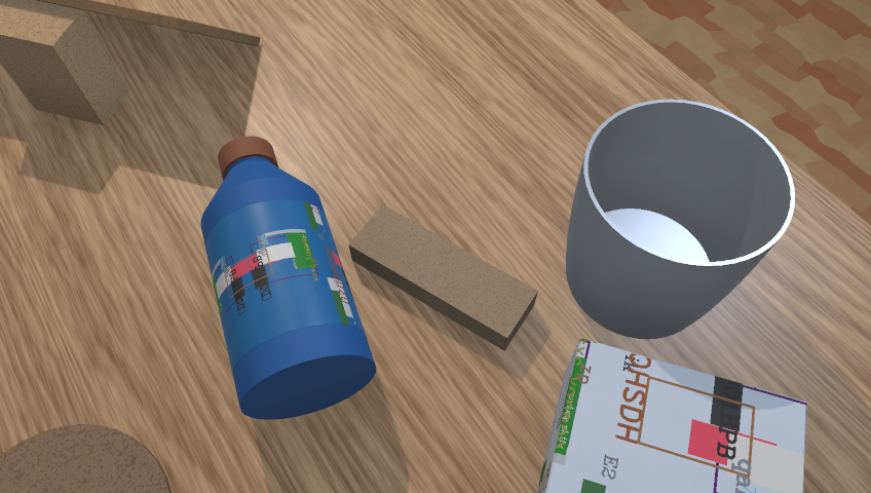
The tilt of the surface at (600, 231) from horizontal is 90°.
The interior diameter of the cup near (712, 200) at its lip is 84 millimeters.
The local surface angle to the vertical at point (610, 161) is 3°.
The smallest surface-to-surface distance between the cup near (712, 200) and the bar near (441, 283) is 19 millimeters.
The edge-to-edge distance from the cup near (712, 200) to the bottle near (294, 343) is 106 millimeters.
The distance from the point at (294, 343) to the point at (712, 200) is 219 millimeters.
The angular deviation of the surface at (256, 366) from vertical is 57°.
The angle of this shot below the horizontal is 59°.
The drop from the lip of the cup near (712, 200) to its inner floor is 79 millimeters.
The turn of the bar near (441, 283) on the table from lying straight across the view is 33°.
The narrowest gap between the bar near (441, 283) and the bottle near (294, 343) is 9 millimeters.
